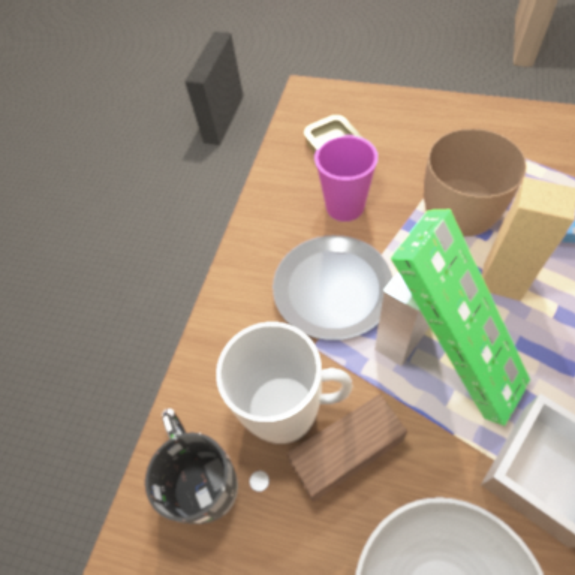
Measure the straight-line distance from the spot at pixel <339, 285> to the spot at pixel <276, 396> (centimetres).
15.5 centimetres.
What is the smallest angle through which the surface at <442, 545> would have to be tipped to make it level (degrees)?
31°.
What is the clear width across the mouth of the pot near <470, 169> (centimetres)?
11.0 centimetres.
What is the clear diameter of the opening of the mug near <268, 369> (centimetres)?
8.4 centimetres.
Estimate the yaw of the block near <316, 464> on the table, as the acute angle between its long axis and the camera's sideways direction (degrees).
30°.
